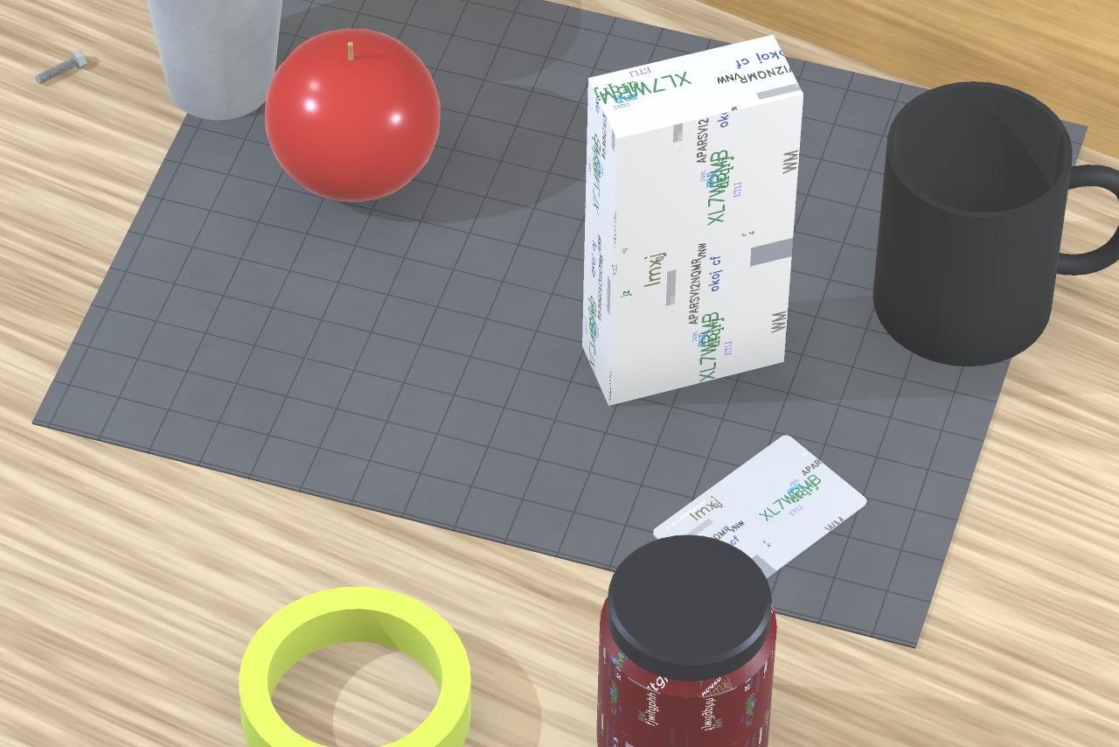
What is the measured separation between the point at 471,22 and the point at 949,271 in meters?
0.317

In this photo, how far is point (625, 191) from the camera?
2.054m

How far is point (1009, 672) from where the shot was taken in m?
2.070

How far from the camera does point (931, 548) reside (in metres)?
2.113

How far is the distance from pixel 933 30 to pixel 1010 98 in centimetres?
54.8

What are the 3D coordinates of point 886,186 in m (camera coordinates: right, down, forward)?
(0.149, -0.085, 2.138)

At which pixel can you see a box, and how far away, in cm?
(690, 218), 208.2 cm

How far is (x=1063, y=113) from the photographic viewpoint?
2696 mm

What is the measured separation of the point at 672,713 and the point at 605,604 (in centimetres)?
5.6

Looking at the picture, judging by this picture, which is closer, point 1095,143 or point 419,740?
point 419,740

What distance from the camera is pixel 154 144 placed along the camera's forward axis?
7.444 ft

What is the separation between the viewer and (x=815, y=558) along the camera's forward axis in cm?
210.8

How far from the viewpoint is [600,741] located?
2025mm

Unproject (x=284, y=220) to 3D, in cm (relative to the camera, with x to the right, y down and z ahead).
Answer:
(-13.1, -7.3, 223.6)

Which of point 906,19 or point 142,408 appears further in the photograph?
point 906,19

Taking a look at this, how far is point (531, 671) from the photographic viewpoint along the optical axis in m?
2.067

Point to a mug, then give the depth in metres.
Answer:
(976, 260), 2.125 metres

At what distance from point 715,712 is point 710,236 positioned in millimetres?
242

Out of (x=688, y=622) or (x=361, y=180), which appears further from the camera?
(x=361, y=180)
